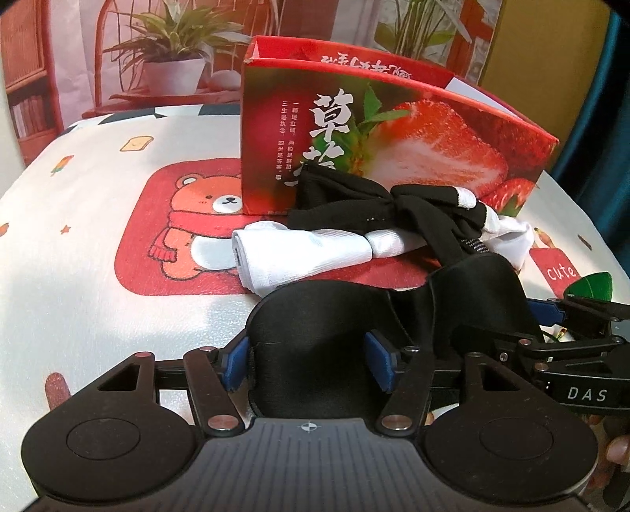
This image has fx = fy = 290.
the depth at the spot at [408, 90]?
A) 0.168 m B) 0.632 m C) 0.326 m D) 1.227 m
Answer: A
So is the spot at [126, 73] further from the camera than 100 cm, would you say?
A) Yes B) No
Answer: B
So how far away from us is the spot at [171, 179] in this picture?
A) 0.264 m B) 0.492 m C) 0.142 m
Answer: A
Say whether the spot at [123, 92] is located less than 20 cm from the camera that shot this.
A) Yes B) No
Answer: B
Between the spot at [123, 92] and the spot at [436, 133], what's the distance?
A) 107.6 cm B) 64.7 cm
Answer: B
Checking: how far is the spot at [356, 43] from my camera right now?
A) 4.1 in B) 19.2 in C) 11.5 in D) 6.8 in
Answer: B
